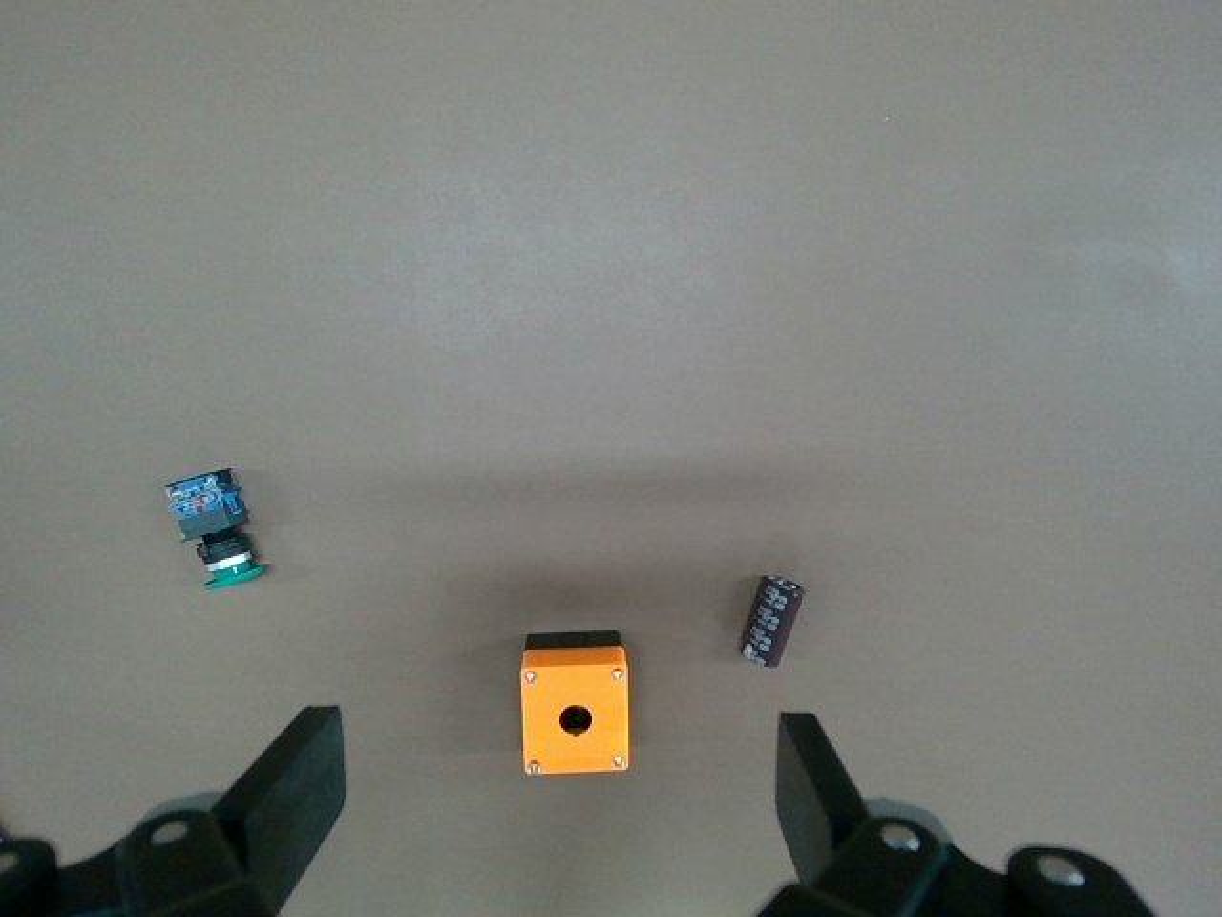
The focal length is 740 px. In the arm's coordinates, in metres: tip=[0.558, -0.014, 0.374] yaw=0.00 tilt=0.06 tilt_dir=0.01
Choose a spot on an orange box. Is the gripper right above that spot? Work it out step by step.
Orange box: at (573, 709)
Where the gripper would land: (566, 484)
Error right in the image ≈ 0.003 m
Error up in the image ≈ -0.150 m
Image right, in the arm's axes = (cos(yaw), sin(yaw)) = (cos(0.00), sin(0.00)) = (1.000, 0.000)
Image up, in the arm's axes = (-sin(yaw), cos(yaw)) = (0.000, 1.000)
Move = error right × image right + error up × image up = 0.003 × (1.000, 0.000) + (-0.150) × (0.000, 1.000) = (0.003, -0.150) m
New position = tip + move = (0.558, -0.014) + (0.003, -0.150) = (0.561, -0.164) m
Distance to move = √(0.003² + (-0.150)²) = 0.150 m
Lined up (within 0.02 m)? 0.150 ≥ 0.02, so no
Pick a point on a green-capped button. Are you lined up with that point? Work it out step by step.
Green-capped button: at (210, 537)
Where the gripper would land: (566, 484)
Error right in the image ≈ -0.243 m
Error up in the image ≈ -0.029 m
Image right, in the arm's axes = (cos(yaw), sin(yaw)) = (cos(0.00), sin(0.00)) = (1.000, 0.000)
Image up, in the arm's axes = (-sin(yaw), cos(yaw)) = (0.000, 1.000)
Move = error right × image right + error up × image up = -0.243 × (1.000, 0.000) + (-0.029) × (0.000, 1.000) = (-0.243, -0.029) m
New position = tip + move = (0.558, -0.014) + (-0.243, -0.029) = (0.315, -0.043) m
Distance to move = √((-0.243)² + (-0.029)²) = 0.245 m
Lined up (within 0.02 m)? 0.245 ≥ 0.02, so no
